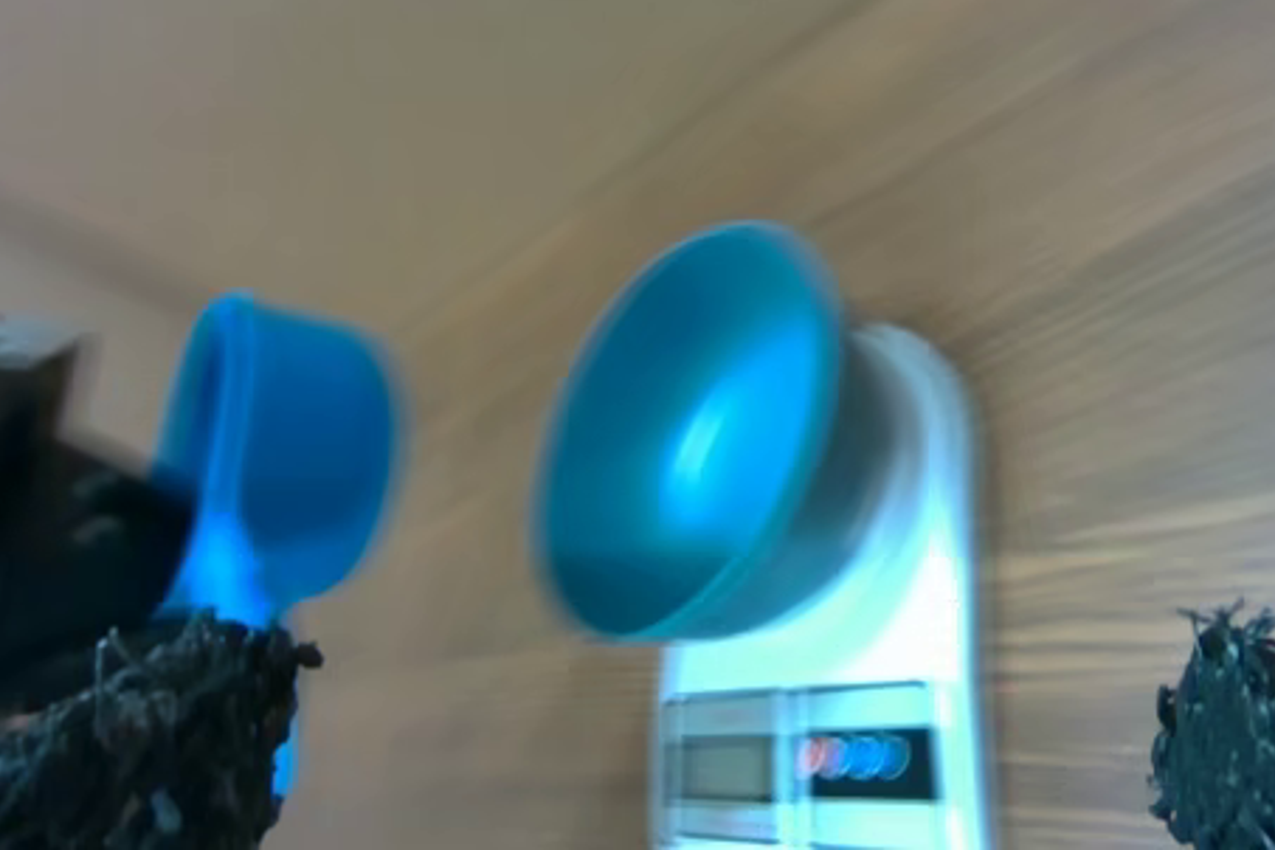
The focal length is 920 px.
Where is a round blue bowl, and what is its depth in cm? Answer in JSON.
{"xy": [713, 432], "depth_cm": 42.1}
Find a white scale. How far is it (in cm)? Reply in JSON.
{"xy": [820, 741], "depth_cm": 33.4}
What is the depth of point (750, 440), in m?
0.406
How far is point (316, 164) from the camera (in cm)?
76.8
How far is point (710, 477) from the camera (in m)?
0.413
